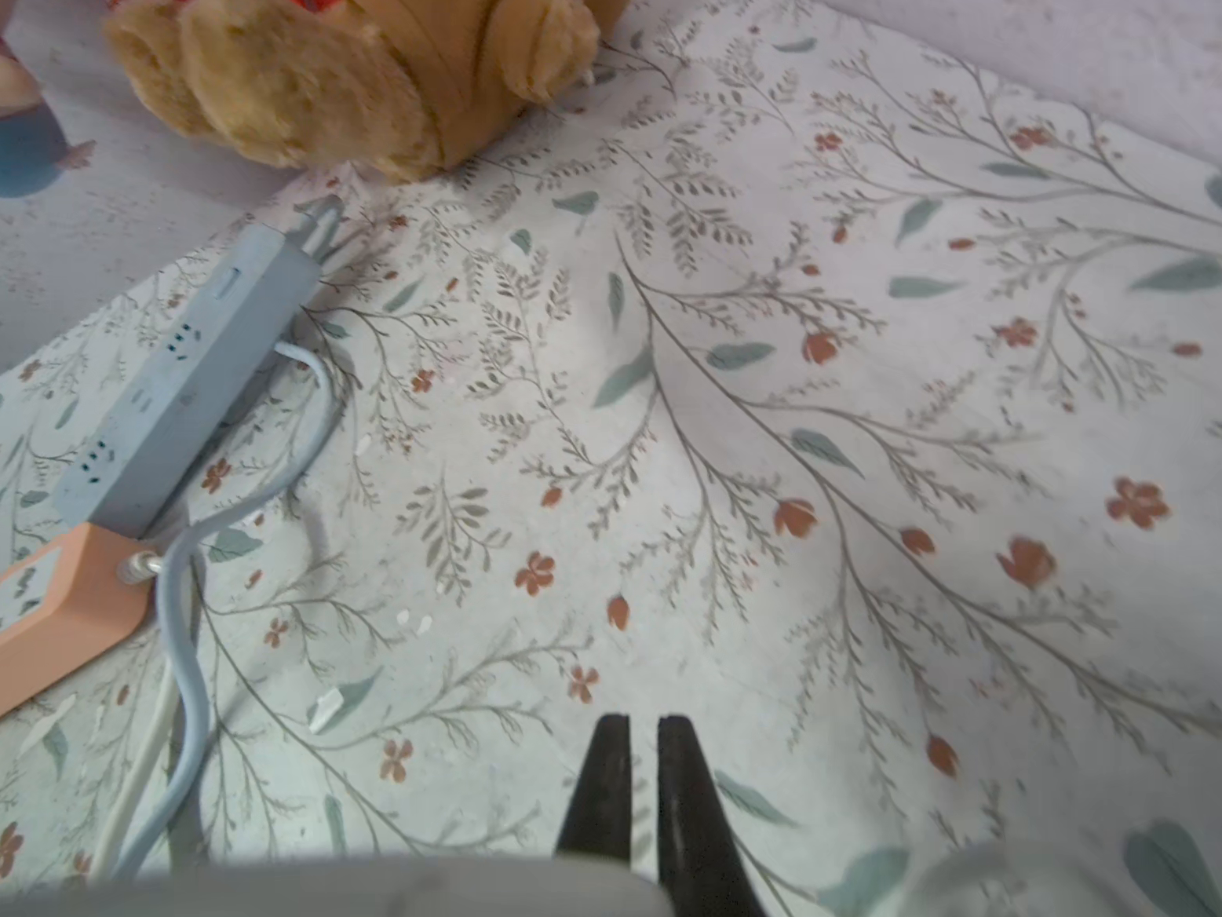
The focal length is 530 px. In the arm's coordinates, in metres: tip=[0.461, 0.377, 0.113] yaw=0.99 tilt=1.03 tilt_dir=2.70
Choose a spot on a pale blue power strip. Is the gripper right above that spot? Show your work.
Pale blue power strip: at (180, 378)
Spot straight below the gripper: (712, 769)
Error right in the picture ≈ -0.266 m
Error up in the picture ≈ 0.166 m
Picture right, in the arm's axes = (cos(yaw), sin(yaw)) = (cos(0.99), sin(0.99)) = (0.549, 0.836)
Picture up, in the arm's axes = (-sin(yaw), cos(yaw)) = (-0.836, 0.549)
Move = error right * picture right + error up * picture up = -0.266 * (0.549, 0.836) + 0.166 * (-0.836, 0.549) = (-0.285, -0.131) m
Target = tip + move = (0.461, 0.377) + (-0.285, -0.131) = (0.176, 0.246) m
Distance to move = sqrt((-0.285)^2 + (-0.131)^2) = 0.314 m
Lined up (within 0.02 m)? 0.314 >= 0.02, so no
